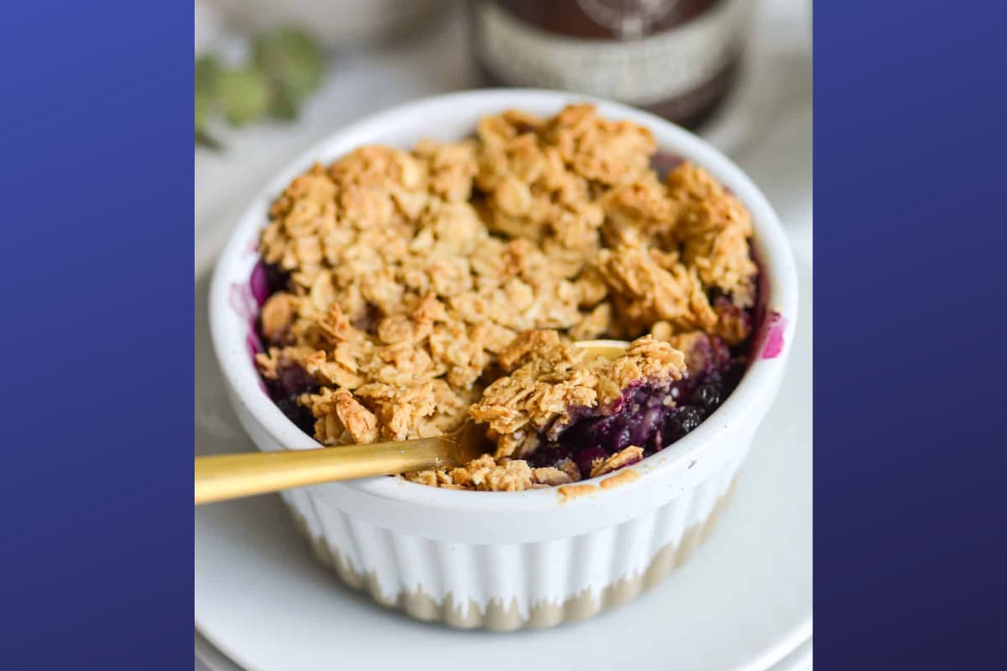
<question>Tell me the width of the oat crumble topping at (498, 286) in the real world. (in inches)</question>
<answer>My estimate is 3.5 inches.</answer>
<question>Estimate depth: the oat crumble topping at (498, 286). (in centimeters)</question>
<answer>About 35.1 centimeters.</answer>
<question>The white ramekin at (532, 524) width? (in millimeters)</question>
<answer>roughly 95 millimeters</answer>
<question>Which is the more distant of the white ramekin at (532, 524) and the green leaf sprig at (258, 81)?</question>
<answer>The green leaf sprig is more distant.</answer>
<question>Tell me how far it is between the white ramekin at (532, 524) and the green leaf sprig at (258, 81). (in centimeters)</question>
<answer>Roughly 17.9 centimeters in a straight line.</answer>
